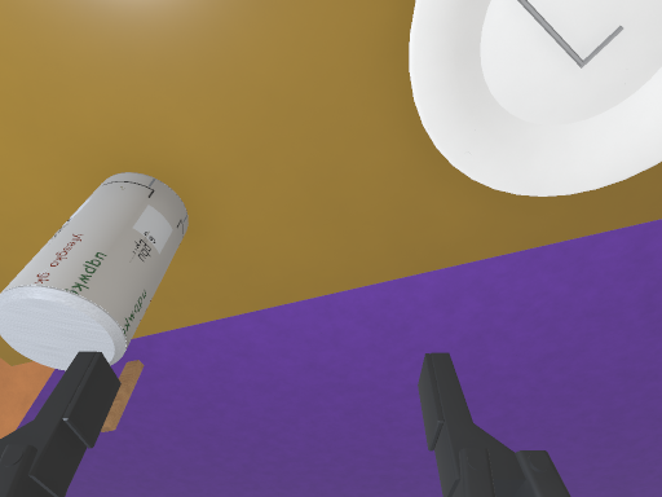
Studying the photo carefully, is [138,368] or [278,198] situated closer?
[278,198]

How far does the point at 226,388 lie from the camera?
171.3 cm

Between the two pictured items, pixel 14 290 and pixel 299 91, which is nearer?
pixel 14 290

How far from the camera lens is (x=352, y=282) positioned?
35.2cm

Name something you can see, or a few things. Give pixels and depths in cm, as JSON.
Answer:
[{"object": "hex key", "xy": [561, 40], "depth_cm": 22.7}, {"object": "plate", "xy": [538, 92], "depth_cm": 24.7}, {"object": "can", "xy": [95, 273], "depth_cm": 21.5}]

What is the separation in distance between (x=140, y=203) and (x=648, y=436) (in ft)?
7.806

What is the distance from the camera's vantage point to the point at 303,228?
0.318 meters

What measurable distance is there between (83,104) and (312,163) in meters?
0.149

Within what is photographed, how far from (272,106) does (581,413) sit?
2.012 m

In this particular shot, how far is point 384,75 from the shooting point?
0.247 metres

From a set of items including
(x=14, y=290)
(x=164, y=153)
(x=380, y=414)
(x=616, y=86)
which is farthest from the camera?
(x=380, y=414)

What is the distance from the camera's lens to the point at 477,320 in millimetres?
1418

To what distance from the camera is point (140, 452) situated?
6.820ft

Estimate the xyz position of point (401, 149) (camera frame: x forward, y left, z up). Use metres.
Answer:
(0.276, -0.047, 0.066)

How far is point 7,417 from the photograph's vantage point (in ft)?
3.678

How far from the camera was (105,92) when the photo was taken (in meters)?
0.258

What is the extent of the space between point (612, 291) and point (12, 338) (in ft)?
5.025

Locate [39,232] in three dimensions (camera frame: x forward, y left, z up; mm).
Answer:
(327, 229, 13)
